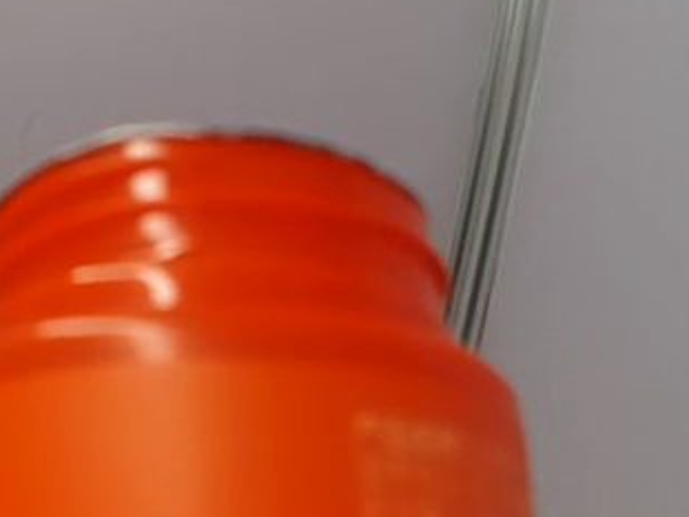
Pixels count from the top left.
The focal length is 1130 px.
[INFO] distance camera to the spot at (218, 316): 7.2 centimetres.
[INFO] closer: the spot at (94, 242) or the spot at (149, 112): The spot at (94, 242).
[INFO] far object the spot at (464, 431) vs the spot at (561, 511): The spot at (561, 511).
[INFO] estimated 3D distance, the spot at (670, 98) to the spot at (561, 511): 33.7 centimetres.
